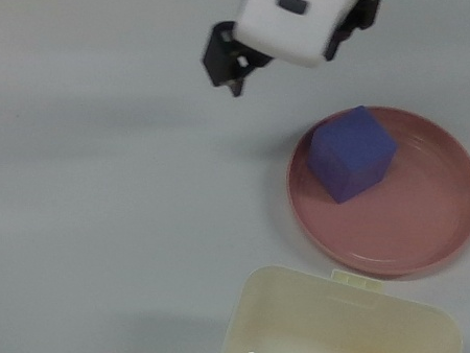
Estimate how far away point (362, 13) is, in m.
0.777
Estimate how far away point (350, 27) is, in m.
0.808
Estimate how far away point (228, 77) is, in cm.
80.8
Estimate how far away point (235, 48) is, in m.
0.744
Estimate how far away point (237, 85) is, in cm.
82.1
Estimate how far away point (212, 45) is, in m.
0.763
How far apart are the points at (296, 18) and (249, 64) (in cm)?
14.3
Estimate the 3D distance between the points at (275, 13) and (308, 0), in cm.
2.4
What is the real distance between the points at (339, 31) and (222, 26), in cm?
11.0
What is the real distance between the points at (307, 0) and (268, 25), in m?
0.031
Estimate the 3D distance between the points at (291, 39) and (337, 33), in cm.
16.2
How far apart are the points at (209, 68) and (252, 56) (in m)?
0.038
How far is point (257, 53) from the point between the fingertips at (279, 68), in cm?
7.1
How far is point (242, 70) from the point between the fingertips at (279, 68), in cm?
7.2
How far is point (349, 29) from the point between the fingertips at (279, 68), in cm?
7.2
